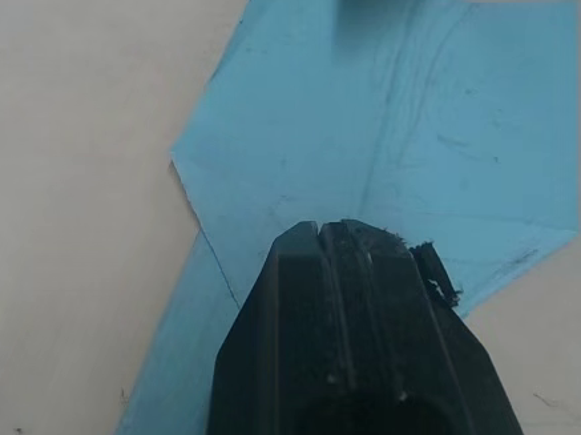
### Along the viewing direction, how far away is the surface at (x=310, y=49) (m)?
0.119

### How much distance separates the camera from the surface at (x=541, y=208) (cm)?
10.5

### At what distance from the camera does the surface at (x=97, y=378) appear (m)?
0.091

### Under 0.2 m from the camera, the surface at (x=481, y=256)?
Yes

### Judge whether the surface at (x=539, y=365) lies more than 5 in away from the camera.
No

